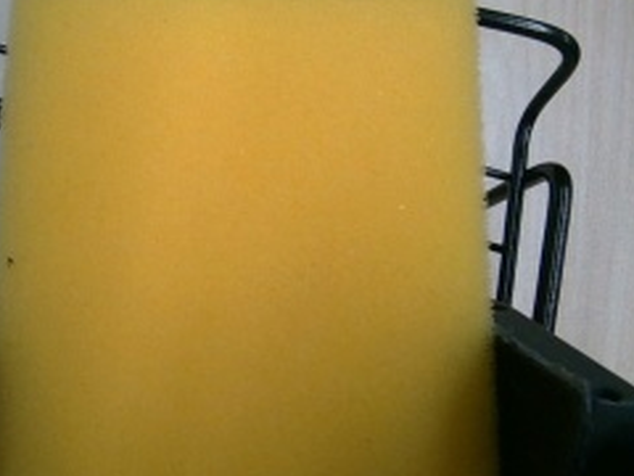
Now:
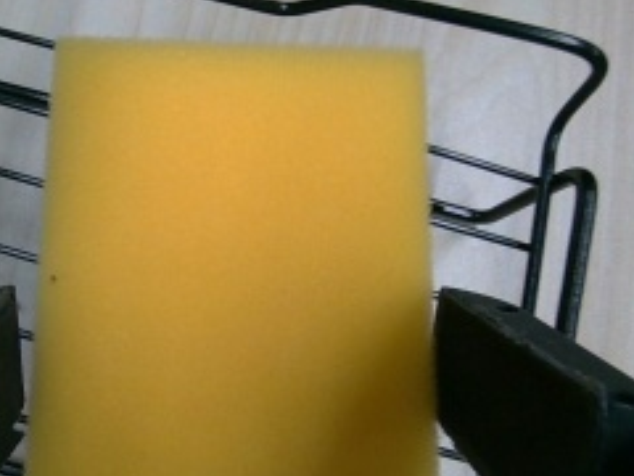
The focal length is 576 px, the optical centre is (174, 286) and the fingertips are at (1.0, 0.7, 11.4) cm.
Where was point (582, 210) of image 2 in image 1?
[555, 207]
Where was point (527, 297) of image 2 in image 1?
[501, 297]
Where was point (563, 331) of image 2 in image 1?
[544, 329]
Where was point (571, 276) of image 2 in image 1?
[546, 280]
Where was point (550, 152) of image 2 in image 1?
[522, 145]
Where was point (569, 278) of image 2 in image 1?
[543, 282]
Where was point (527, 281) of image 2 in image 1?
[500, 282]
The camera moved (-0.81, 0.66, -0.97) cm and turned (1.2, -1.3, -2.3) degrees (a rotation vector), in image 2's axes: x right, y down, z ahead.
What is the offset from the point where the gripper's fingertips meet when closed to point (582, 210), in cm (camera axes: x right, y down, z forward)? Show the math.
Match in image 1: (555, 207)
Lens distortion: small
Corrected for the turn = (555, 207) rotated by (-1.2, 1.3, 2.3) degrees = (576, 234)
Parallax in y = 234 - 210 = 24 px
Pixels from centre = 234 - 286 = -52 px
Depth = (focal length * move down - pixels from centre * move ahead) / parallax = (576 * 0.66 - (-52) * (-0.97)) / 24 = (380.16 - 50.44) / 24 = 329.72 / 24 = 13.7 cm
Right of the camera = (x - centre x) * depth / focal length = (582 - 174) * 13.7 / 576 = 9.7 cm
Down from the camera = (y - centre y) * depth / focal length = (210 - 286) * 13.7 / 576 = -1.8 cm
From the fingertips = (right, down, depth) - fingertips = (9.7, -1.8, 13.7) - (1.0, 0.7, 11.4) = (8.7, -2.5, 2.3) cm
Is that point where the fingertips would close? no
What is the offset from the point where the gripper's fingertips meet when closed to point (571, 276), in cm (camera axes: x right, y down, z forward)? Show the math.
Match in image 1: (546, 280)
Lens distortion: small
Corrected for the turn = (546, 280) rotated by (-1.2, 1.3, 2.3) degrees = (565, 307)
Parallax in y = 307 - 276 = 31 px
Pixels from centre = 307 - 286 = 21 px
Depth = (focal length * move down - pixels from centre * move ahead) / parallax = (576 * 0.66 - 21 * (-0.97)) / 31 = (380.16 - (-20.37)) / 31 = 400.53 / 31 = 12.9 cm
Right of the camera = (x - centre x) * depth / focal length = (571 - 174) * 12.9 / 576 = 8.9 cm
Down from the camera = (y - centre y) * depth / focal length = (276 - 286) * 12.9 / 576 = -0.2 cm
From the fingertips = (right, down, depth) - fingertips = (8.9, -0.2, 12.9) - (1.0, 0.7, 11.4) = (7.9, -0.9, 1.5) cm
Is that point where the fingertips would close? no
